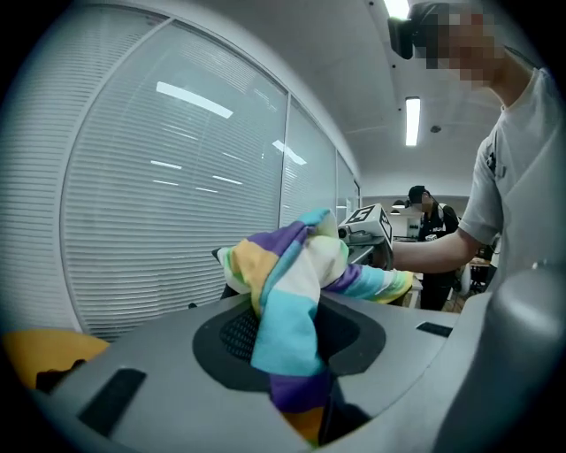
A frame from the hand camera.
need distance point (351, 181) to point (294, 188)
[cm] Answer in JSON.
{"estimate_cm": 201.2}
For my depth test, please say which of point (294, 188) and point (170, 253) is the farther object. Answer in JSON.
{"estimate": "point (294, 188)"}
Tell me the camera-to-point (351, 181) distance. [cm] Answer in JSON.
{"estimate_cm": 245.0}
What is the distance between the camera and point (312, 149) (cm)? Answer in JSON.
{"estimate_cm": 124.0}
